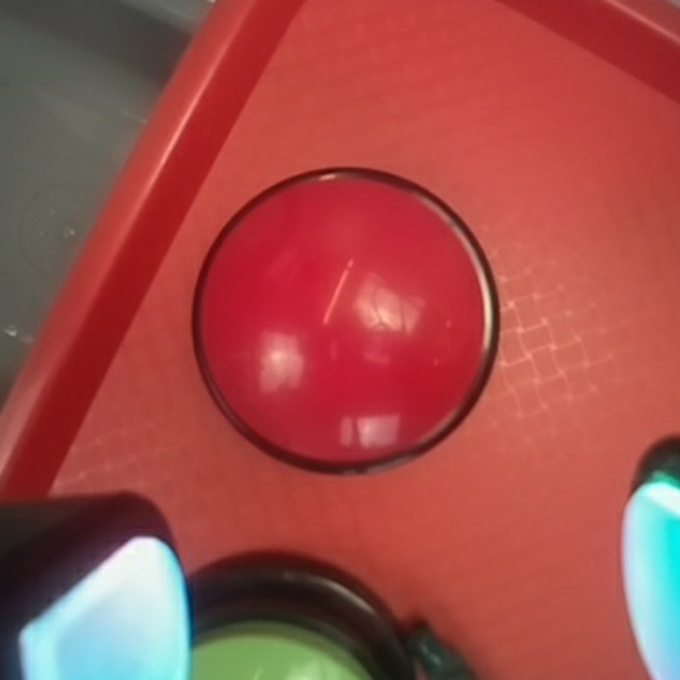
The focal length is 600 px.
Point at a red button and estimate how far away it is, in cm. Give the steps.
Position in the image: (345, 307)
Edges: (195, 319), (496, 319)
Apparent size = 496 - 195 = 301 px
Actual size ≈ 7.6 cm
Depth = focal length × actual size / apparent size = 600 × 7.6 / 301 = 15.1 cm
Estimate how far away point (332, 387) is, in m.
0.148
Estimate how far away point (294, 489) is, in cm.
17.6
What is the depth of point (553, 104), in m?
0.184
